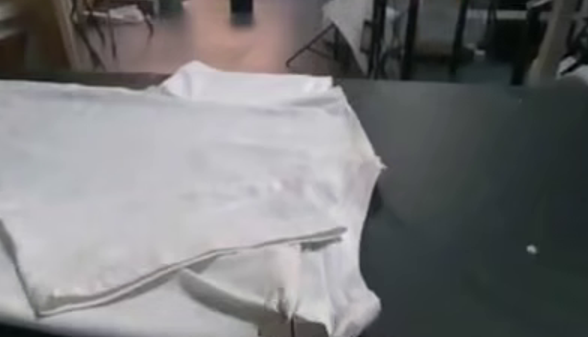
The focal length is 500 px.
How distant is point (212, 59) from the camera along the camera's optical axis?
362.9 centimetres

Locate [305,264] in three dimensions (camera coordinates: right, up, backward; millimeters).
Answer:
(6, -54, -274)

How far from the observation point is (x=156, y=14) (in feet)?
16.448

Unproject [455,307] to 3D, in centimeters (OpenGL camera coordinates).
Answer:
(8.8, -7.6, -26.8)

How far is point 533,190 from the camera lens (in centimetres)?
37.6

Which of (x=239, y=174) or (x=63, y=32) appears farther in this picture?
(x=63, y=32)

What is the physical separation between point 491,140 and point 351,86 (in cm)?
17.7

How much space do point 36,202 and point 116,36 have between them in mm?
4260

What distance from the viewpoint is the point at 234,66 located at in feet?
11.413

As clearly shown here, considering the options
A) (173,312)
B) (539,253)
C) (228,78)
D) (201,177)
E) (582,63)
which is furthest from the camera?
(582,63)

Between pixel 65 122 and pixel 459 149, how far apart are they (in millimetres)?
369

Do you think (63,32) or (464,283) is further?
(63,32)

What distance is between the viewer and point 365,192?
1.152ft

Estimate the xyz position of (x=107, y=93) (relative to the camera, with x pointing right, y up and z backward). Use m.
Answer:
(-0.202, 0.081, -0.532)

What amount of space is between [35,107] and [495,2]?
12.287ft

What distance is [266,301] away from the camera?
24.9 cm

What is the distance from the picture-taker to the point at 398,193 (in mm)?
371

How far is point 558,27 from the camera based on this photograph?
1.500 metres

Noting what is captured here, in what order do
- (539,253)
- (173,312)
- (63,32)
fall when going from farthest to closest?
1. (63,32)
2. (539,253)
3. (173,312)

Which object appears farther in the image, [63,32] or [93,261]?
[63,32]

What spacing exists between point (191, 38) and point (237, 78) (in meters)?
3.777

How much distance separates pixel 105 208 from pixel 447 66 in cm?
332.1

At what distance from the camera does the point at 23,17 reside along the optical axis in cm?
112.3
